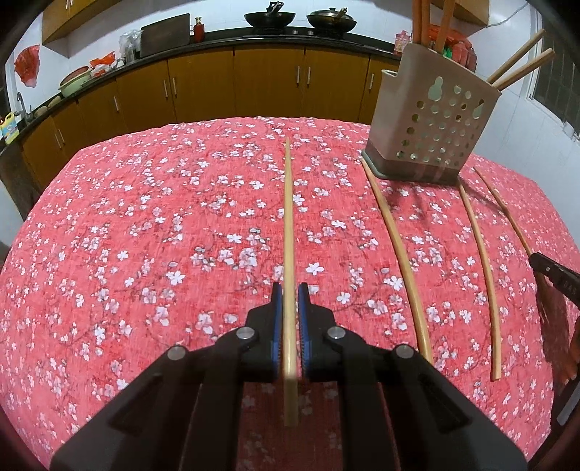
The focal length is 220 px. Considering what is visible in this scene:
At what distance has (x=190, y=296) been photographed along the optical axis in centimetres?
12.3

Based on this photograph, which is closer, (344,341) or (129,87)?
(344,341)

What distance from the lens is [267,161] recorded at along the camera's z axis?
8.52 inches

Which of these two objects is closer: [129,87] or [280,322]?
[280,322]

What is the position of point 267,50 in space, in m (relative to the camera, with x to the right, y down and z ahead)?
(-0.113, -0.964, 0.853)

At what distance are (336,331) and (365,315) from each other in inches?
2.01

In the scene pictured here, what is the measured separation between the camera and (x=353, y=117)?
47.83 inches

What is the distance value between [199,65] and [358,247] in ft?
4.174

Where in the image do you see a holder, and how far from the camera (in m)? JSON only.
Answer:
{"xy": [431, 120], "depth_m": 0.155}

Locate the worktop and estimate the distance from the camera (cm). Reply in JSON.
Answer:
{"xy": [145, 218], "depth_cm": 16.1}

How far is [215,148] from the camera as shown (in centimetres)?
22.9

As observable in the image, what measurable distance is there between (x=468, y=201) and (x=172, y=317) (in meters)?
0.300

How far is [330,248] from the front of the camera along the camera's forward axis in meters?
0.151

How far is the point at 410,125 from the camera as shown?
16.3cm

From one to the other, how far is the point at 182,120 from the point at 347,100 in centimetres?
99.5

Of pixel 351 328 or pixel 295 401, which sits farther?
pixel 351 328

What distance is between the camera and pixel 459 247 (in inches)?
6.19

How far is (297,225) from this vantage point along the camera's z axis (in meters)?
0.163

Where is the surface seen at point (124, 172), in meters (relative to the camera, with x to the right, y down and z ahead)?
(-0.196, -0.077, 0.204)
